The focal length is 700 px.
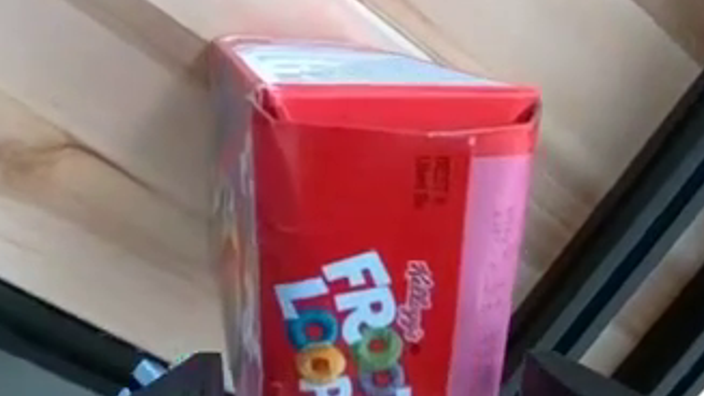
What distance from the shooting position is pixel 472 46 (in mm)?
227

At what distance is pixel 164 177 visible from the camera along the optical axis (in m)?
0.214

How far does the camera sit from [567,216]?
25.4 centimetres

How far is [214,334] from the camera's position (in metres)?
0.233

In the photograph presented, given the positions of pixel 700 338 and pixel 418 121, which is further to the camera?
pixel 700 338

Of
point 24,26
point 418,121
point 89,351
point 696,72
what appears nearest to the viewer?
point 418,121

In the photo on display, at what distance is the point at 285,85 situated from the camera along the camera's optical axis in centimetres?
9.7

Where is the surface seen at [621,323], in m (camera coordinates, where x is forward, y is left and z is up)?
(0.261, -0.099, -0.047)

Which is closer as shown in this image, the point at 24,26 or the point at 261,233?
the point at 261,233

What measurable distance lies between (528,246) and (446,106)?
165mm

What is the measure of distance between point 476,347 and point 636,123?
168mm

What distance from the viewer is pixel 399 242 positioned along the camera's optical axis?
0.101 metres

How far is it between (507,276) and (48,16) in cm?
15.2

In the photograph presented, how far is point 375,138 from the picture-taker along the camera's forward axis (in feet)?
0.317

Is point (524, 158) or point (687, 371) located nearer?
point (524, 158)

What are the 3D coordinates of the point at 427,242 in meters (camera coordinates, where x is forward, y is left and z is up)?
(0.102, -0.011, -0.007)

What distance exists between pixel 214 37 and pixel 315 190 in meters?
0.124

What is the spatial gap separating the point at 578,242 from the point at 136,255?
0.154m

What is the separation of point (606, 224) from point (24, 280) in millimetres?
196

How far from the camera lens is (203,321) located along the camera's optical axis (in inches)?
9.09

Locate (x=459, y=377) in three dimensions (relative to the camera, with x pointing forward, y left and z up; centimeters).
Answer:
(10.9, -1.7, -2.9)

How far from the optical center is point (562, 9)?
0.231m

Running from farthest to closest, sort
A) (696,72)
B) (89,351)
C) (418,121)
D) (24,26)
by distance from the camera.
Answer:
(696,72) > (89,351) > (24,26) > (418,121)
